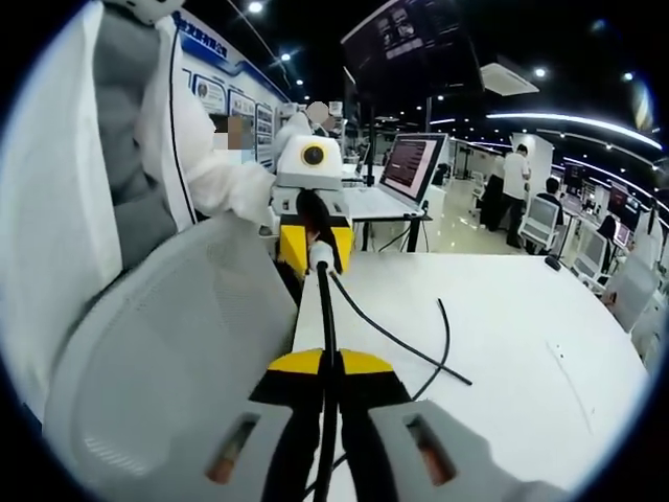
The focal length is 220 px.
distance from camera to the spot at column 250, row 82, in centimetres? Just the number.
228.3
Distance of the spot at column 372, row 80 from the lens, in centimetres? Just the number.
66.6
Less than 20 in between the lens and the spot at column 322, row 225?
yes
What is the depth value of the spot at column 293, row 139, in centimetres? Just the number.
21.7
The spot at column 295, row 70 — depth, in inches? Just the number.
114.6
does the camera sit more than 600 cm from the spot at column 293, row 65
no
